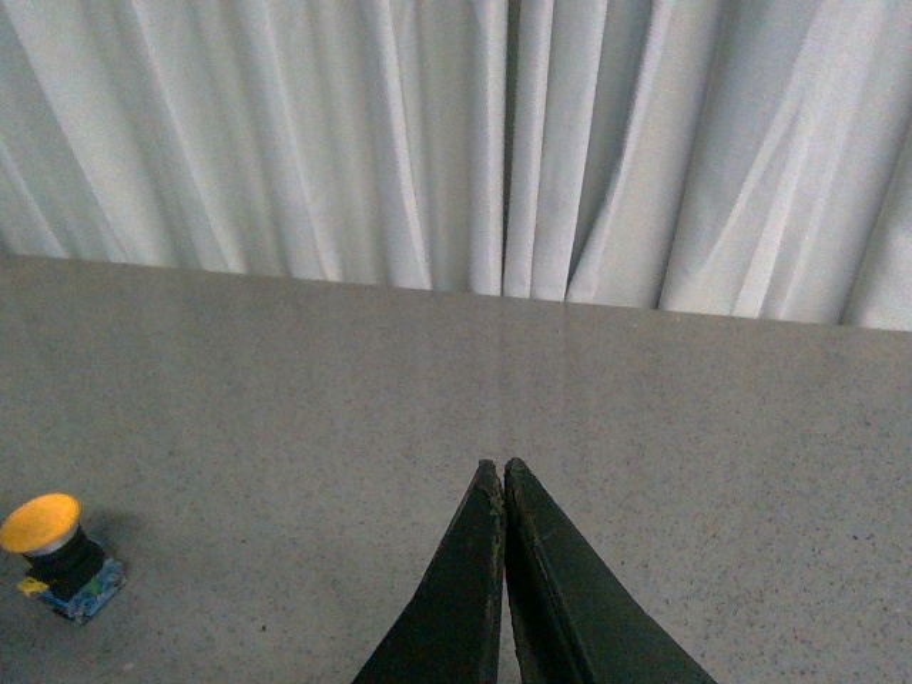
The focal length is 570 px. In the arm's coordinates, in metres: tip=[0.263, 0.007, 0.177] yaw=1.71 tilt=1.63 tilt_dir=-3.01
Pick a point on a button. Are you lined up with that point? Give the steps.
Button: at (54, 549)
Going straight down, the gripper lands: below the image
Error right in the image ≈ -0.230 m
Error up in the image ≈ 0.142 m
Image right, in the arm's axes = (cos(yaw), sin(yaw)) = (cos(1.71), sin(1.71)) = (-0.139, 0.990)
Image up, in the arm's axes = (-sin(yaw), cos(yaw)) = (-0.990, -0.139)
Move = error right * image right + error up * image up = -0.230 * (-0.139, 0.990) + 0.142 * (-0.990, -0.139) = (-0.109, -0.247) m
New position = tip + move = (0.263, 0.007) + (-0.109, -0.247) = (0.154, -0.240) m
Distance to move = sqrt((-0.109)^2 + (-0.247)^2) = 0.270 m
Lined up (within 0.02 m)? 0.270 >= 0.02, so no
